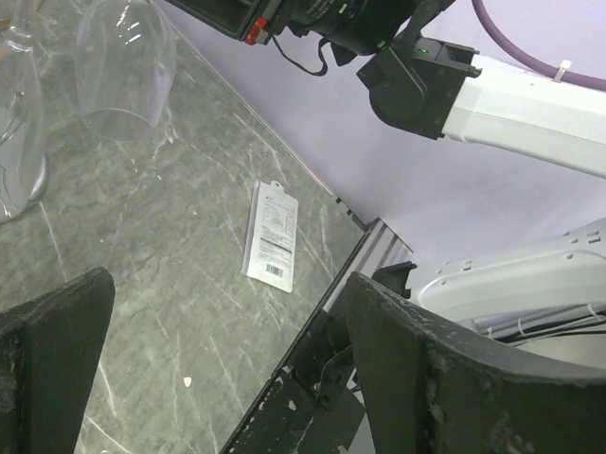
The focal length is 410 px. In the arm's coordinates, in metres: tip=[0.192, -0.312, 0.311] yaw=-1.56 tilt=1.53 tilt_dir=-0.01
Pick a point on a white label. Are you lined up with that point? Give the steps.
White label: at (269, 260)
Going straight down, the gripper lands at: (66, 421)
Error right in the image ≈ 0.209 m
Error up in the image ≈ 0.230 m
Image right, in the arm's axes = (cos(yaw), sin(yaw)) = (cos(-1.56), sin(-1.56)) = (0.011, -1.000)
Image up, in the arm's axes = (-sin(yaw), cos(yaw)) = (1.000, 0.011)
Move = error right × image right + error up × image up = 0.209 × (0.011, -1.000) + 0.230 × (1.000, 0.011) = (0.232, -0.206) m
Goal = tip + move = (0.192, -0.312) + (0.232, -0.206) = (0.424, -0.518) m
Length of the move = √(0.232² + (-0.206)²) = 0.310 m
Lined up (within 0.02 m)? 0.310 ≥ 0.02, so no
